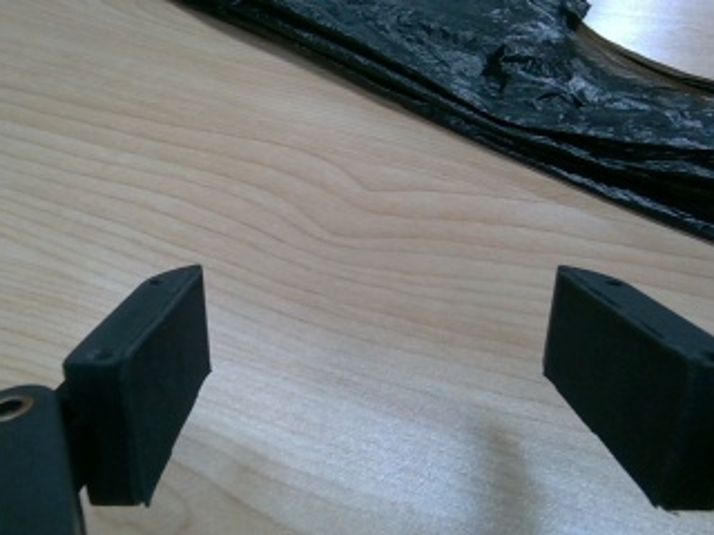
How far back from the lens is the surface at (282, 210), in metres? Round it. 0.17m
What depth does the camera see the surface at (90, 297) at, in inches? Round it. 6in
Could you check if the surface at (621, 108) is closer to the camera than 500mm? yes
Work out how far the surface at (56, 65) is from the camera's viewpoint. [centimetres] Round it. 24cm
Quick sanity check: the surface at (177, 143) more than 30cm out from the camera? no
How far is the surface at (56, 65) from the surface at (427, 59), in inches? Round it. 7in
